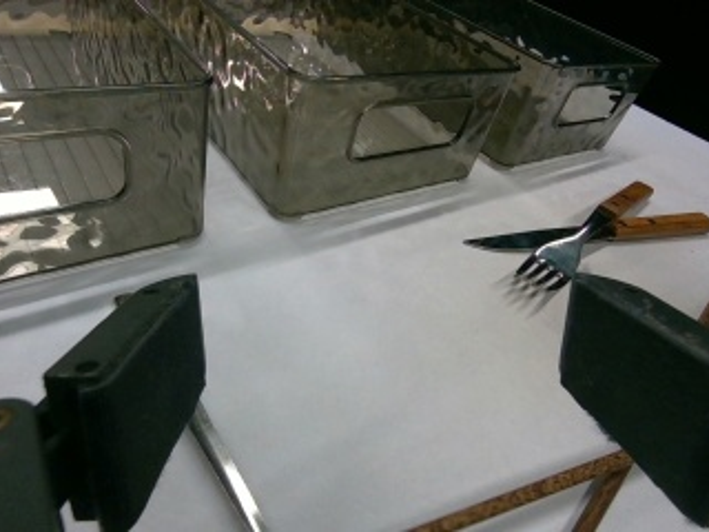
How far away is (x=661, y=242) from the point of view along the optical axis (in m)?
0.325

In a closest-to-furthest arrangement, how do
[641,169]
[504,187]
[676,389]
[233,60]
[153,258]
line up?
[676,389]
[153,258]
[233,60]
[504,187]
[641,169]

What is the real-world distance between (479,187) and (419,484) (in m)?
0.217

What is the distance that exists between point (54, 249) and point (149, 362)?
13.9 centimetres

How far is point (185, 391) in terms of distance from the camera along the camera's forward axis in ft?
0.283

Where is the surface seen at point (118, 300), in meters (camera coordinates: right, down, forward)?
(-0.093, 0.014, 0.188)

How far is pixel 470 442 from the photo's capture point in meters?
0.177

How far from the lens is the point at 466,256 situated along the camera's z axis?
264mm

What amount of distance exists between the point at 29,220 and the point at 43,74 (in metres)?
0.194

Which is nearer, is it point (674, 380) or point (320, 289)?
point (674, 380)

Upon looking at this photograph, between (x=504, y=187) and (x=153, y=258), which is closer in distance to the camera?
(x=153, y=258)

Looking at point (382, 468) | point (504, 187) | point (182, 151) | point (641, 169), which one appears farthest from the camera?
point (641, 169)

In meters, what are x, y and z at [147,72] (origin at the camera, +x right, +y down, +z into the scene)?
(-0.101, -0.094, 0.231)

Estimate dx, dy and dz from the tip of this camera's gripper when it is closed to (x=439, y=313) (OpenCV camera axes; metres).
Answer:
(0.032, 0.015, 0.111)

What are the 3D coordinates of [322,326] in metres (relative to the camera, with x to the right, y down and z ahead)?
(-0.014, 0.026, 0.203)

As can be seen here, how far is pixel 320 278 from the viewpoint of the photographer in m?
0.225

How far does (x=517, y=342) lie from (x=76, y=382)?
196 mm

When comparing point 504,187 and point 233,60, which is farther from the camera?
point 504,187

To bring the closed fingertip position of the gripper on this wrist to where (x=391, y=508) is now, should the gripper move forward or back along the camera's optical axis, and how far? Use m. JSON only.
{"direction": "forward", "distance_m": 0.039}

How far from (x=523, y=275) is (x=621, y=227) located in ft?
0.310

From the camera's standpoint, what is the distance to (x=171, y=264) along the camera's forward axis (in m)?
0.209

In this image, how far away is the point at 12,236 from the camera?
16.8 centimetres

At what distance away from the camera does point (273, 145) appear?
0.227 m

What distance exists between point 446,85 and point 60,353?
8.28 inches

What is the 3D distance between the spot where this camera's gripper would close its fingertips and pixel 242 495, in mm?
80

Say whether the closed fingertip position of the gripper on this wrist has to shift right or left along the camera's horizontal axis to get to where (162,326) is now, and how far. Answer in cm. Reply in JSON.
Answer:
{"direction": "left", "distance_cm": 3.8}

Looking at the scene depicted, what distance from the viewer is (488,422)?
0.185 m
